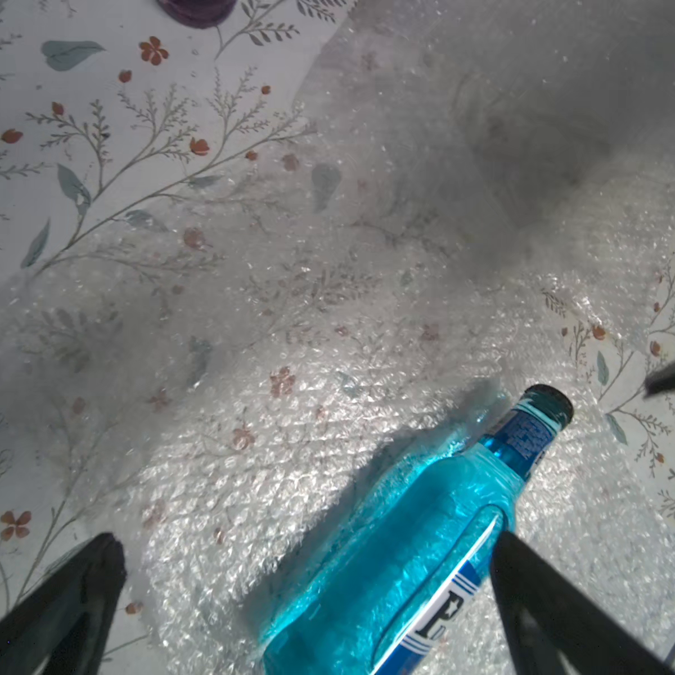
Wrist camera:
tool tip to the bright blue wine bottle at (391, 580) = 10.0 cm
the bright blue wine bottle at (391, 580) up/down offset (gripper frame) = down by 8.0 cm
